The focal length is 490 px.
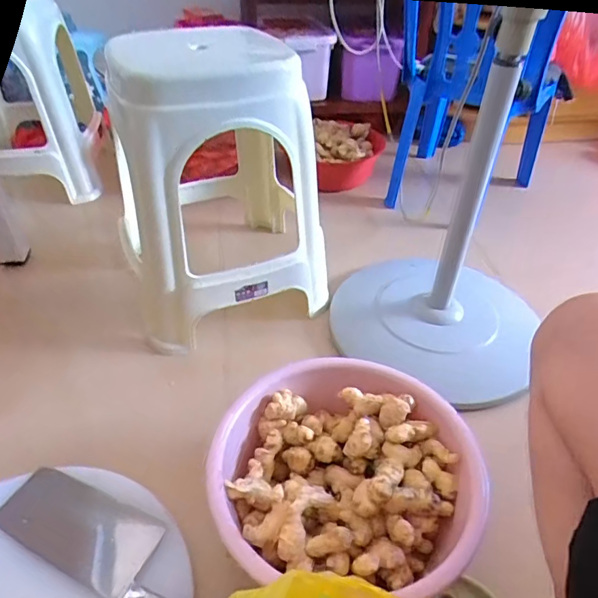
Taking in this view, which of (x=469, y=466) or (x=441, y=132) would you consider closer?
(x=469, y=466)

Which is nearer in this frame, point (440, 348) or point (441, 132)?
point (440, 348)

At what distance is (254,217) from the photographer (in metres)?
1.14

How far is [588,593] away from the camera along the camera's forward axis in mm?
362

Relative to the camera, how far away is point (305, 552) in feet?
1.71

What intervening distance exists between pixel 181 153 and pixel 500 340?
1.999 feet

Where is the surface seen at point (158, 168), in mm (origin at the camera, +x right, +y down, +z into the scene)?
(-200, -186, 695)

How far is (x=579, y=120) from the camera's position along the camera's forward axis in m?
1.52

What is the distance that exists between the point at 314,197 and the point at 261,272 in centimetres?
15.3

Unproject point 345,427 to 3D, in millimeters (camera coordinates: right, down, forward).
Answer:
(62, 170, 646)

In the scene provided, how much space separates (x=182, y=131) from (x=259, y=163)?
14.95 inches

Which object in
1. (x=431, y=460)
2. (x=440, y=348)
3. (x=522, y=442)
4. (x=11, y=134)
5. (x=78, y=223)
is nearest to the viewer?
(x=431, y=460)

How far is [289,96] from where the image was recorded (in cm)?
68.4

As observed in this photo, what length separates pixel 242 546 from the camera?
49.4 centimetres

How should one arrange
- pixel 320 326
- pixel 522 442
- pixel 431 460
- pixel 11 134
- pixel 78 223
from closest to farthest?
pixel 431 460
pixel 522 442
pixel 320 326
pixel 78 223
pixel 11 134

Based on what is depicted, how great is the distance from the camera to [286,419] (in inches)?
25.73

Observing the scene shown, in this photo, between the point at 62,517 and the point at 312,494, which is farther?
the point at 62,517

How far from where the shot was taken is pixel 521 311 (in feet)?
3.01

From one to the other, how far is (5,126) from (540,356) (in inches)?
61.82

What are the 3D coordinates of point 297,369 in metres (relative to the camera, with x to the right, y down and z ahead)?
(-0.001, 0.097, 0.674)

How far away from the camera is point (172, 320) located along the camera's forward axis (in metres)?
0.83

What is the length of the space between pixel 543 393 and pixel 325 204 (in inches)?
35.14

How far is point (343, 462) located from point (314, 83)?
1.29m
